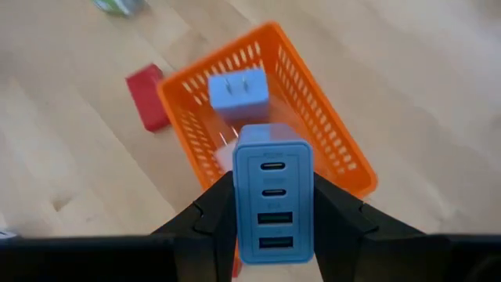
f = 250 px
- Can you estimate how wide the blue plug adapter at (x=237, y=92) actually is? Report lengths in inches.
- 1.8 inches.
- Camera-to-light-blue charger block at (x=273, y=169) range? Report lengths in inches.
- 3.3 inches.
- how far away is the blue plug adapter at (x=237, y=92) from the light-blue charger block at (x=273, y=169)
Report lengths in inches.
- 4.8 inches.
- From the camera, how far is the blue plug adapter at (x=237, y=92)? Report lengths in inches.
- 7.7 inches.
